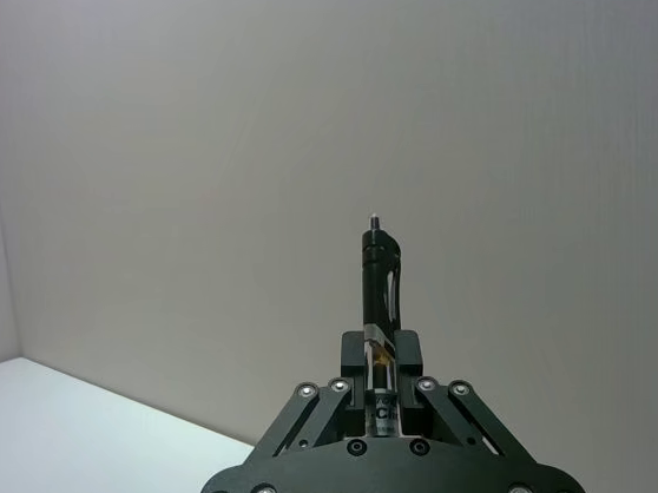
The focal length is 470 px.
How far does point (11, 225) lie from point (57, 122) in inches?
9.53

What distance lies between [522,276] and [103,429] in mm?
467

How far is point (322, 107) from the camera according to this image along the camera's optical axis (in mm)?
352

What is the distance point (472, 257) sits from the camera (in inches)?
11.68

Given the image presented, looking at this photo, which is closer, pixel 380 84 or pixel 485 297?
pixel 485 297

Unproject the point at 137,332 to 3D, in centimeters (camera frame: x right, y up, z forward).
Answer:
(-22.8, -10.2, 56.2)

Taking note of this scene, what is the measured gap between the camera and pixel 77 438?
49.7 centimetres

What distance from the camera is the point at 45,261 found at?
68.8cm

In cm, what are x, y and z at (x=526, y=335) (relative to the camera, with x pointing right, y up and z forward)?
(12.3, -5.5, 28.2)

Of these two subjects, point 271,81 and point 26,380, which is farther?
point 26,380

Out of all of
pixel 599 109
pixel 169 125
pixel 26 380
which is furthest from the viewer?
pixel 26 380

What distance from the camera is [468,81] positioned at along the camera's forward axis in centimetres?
28.1

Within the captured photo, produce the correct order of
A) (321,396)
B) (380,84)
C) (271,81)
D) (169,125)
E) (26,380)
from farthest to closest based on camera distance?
1. (26,380)
2. (169,125)
3. (271,81)
4. (380,84)
5. (321,396)

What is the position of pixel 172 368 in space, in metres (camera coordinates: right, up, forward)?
(-0.175, -0.137, 0.528)

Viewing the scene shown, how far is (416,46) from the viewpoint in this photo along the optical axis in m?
0.30

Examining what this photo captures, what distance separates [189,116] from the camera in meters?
0.45

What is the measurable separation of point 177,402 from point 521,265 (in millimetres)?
418

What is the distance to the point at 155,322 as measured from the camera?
53.6 centimetres

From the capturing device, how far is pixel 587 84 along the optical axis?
0.24 meters

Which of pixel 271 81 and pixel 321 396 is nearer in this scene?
pixel 321 396

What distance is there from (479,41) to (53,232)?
620mm

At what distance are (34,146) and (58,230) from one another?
0.12 meters

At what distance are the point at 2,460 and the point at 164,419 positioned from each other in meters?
0.15
